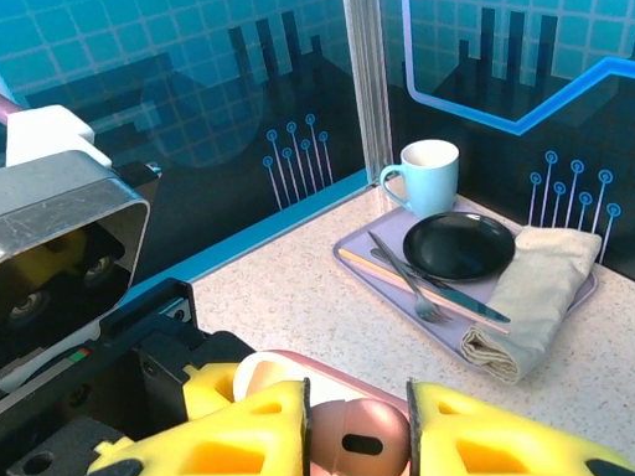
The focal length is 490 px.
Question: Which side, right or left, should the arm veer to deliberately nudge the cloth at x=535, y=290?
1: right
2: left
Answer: 1

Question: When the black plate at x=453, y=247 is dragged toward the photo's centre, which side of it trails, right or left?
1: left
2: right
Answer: 2

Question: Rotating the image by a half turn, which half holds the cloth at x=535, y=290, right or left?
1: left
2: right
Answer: 1

